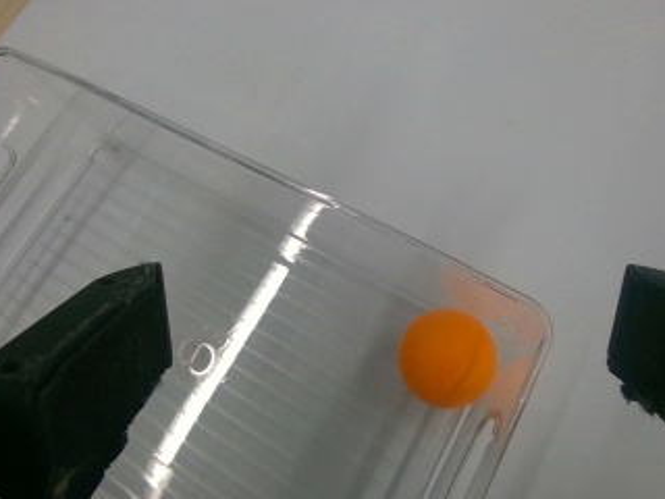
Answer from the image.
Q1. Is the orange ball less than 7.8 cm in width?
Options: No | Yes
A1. Yes

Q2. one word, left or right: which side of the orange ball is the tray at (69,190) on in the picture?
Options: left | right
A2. left

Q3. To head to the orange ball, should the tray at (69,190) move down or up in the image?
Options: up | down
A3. down

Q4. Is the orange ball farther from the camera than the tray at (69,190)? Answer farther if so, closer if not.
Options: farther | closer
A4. closer

